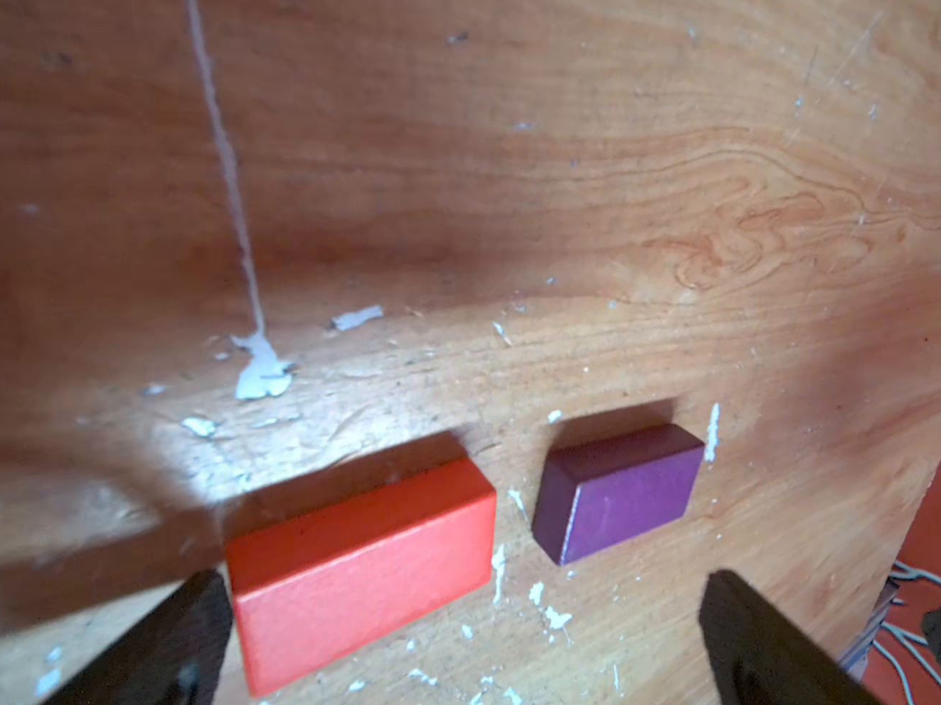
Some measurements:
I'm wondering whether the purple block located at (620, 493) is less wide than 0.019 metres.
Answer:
no
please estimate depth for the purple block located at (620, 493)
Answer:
~0.146 metres
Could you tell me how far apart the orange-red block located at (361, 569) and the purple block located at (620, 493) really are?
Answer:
~0.081 metres
